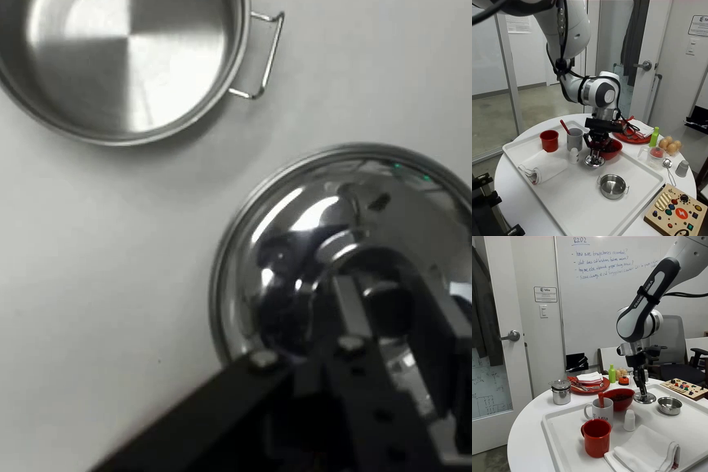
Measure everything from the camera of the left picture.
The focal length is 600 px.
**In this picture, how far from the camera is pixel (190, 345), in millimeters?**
That's 272 mm.

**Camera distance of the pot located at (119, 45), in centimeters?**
I'd say 26.3 cm.

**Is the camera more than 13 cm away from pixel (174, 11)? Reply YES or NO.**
YES

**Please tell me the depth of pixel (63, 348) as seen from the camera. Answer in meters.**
0.273 m or so.

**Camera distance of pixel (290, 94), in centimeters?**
I'd estimate 26.7 cm.

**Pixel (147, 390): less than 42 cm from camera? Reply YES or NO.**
YES

